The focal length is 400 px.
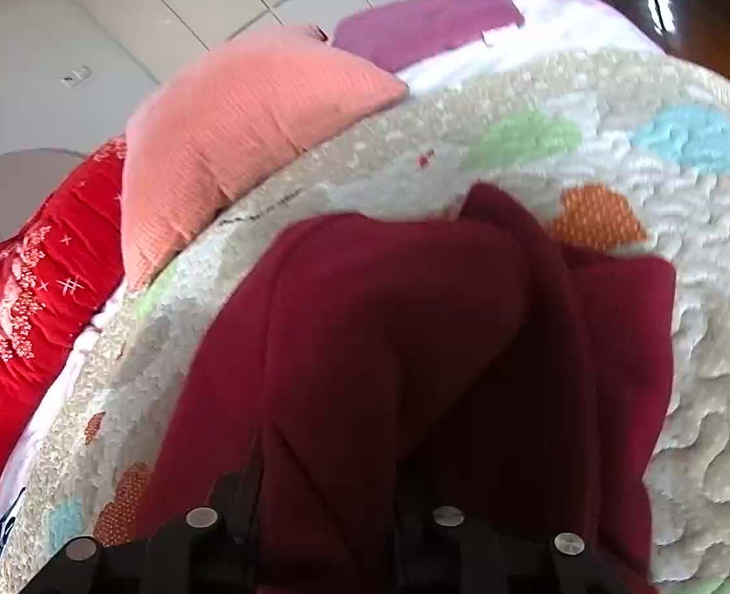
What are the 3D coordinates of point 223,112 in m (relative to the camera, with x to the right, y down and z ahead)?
(-0.150, -0.210, 0.397)

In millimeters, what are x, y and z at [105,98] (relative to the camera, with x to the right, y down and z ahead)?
(-1300, -1091, 1610)

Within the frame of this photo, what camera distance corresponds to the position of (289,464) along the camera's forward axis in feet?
0.28

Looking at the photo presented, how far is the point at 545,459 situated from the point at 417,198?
0.21 meters

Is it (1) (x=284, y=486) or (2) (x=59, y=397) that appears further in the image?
(2) (x=59, y=397)

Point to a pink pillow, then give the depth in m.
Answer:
[247,135], 0.410 m

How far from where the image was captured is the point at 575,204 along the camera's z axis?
199mm

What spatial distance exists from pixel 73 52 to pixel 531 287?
2.40 metres

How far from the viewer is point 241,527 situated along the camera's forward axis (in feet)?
0.23

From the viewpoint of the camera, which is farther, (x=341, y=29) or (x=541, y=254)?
(x=341, y=29)

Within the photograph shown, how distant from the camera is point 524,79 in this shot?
320 mm

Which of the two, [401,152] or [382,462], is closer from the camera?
[382,462]

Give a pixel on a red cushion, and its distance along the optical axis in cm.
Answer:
[18, 332], 45.4 cm

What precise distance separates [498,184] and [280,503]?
0.742 feet

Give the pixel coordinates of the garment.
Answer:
(378, 332)

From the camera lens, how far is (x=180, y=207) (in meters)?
0.43

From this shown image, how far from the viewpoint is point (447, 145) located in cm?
31.1

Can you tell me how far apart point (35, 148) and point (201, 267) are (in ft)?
5.38

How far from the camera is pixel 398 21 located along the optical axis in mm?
578

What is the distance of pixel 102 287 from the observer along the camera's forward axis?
576 mm

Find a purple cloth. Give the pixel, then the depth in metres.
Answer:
[430, 24], 0.506 metres
